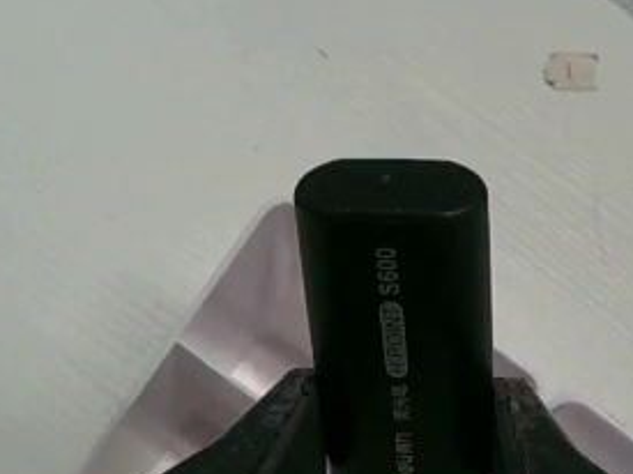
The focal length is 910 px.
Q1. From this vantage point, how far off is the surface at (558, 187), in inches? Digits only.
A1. 17

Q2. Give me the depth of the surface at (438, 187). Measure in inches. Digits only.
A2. 5

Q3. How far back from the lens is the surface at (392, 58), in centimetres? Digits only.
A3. 43

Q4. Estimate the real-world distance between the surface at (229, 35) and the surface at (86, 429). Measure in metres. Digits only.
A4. 0.19

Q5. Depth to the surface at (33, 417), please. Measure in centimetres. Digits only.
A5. 36

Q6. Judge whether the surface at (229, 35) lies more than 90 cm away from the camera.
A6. No

